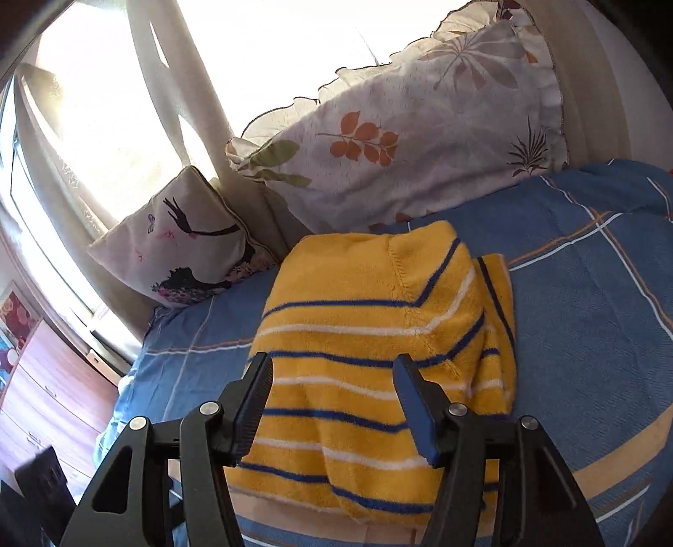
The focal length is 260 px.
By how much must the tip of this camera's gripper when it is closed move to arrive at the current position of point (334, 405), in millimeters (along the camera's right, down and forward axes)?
(0, 27, 4)

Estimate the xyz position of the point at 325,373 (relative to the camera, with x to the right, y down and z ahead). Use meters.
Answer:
(-0.005, 0.049, 0.147)

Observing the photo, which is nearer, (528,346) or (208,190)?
(528,346)

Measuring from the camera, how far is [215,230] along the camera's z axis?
0.366 m

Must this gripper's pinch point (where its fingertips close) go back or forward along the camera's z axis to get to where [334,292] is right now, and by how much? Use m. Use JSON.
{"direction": "forward", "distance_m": 0.063}

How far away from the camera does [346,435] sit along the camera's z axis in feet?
0.395

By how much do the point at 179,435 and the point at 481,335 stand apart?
153mm

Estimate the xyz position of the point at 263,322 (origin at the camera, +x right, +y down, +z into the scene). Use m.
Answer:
(-0.058, 0.028, 0.210)

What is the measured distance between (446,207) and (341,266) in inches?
8.35

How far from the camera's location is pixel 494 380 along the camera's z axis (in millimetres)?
115

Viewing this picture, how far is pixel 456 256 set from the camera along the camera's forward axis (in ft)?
0.534

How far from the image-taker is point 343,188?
32.5cm

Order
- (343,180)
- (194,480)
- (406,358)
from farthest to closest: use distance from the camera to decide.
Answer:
(343,180), (406,358), (194,480)

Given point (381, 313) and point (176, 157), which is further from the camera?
point (176, 157)

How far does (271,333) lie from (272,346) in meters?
0.013

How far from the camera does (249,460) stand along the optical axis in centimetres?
14.4

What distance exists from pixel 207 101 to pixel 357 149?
0.251m

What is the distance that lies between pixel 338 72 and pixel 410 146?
14.4 cm

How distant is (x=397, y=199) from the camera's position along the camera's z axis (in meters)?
0.328

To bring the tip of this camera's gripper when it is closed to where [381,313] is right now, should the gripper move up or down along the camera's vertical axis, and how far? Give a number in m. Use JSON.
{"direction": "up", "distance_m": 0.021}

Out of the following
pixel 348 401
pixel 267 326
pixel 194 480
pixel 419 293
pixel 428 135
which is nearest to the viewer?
pixel 194 480

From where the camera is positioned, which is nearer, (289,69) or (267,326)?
(267,326)

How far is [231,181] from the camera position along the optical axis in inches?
15.04

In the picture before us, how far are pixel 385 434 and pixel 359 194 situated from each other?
0.968 ft

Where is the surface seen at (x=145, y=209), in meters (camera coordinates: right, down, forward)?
(-0.310, -0.133, 0.329)

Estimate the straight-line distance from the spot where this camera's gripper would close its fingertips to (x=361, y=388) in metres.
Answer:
0.025

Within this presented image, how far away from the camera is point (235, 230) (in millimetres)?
397
